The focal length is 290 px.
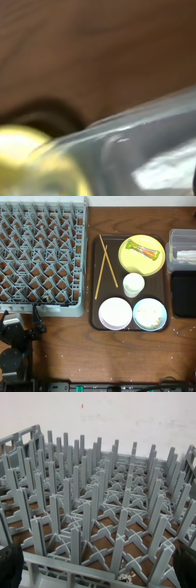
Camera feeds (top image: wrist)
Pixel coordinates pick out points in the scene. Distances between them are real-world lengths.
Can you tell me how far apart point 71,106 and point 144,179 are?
0.10 metres

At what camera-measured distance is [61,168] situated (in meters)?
0.30

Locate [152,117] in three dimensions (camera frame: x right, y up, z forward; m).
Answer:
(0.049, -0.017, 0.266)

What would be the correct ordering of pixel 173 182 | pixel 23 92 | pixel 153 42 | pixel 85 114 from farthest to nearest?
pixel 23 92, pixel 85 114, pixel 153 42, pixel 173 182

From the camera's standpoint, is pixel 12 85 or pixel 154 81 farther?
pixel 12 85

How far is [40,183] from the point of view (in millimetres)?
316

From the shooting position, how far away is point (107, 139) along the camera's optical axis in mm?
282

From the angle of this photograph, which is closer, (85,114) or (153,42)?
(153,42)

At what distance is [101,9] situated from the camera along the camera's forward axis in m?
0.29

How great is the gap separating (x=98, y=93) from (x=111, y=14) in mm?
81

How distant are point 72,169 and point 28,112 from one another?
8.4cm

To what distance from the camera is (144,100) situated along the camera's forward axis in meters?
0.28

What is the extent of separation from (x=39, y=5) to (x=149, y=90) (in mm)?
156

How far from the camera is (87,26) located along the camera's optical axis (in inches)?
11.71

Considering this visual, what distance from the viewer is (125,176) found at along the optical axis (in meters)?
0.28

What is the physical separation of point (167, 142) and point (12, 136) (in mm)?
166

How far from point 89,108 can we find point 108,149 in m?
0.05

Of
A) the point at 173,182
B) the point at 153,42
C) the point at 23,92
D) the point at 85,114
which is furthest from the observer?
the point at 23,92

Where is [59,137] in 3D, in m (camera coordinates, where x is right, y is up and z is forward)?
(-0.041, -0.042, 0.309)

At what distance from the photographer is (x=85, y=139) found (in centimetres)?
29.0

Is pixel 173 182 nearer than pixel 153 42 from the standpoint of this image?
Yes

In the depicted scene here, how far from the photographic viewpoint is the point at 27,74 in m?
0.33

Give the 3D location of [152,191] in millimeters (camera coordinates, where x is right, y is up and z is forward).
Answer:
(47, -80, 260)
